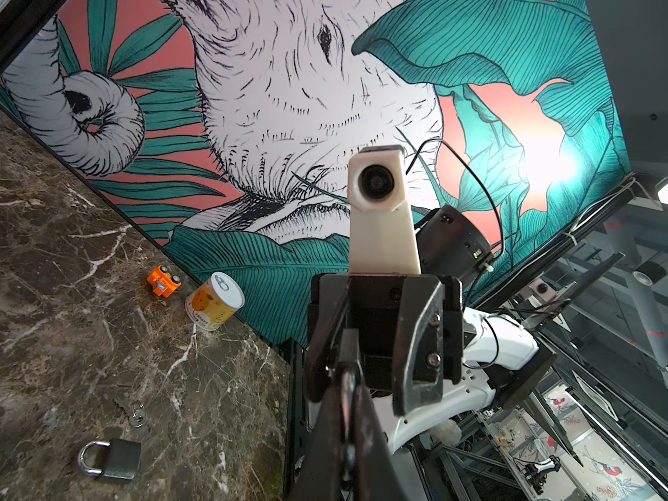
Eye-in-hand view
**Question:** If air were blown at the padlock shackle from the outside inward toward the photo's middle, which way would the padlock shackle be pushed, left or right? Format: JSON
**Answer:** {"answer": "right"}

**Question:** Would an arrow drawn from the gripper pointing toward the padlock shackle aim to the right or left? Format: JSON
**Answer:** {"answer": "left"}

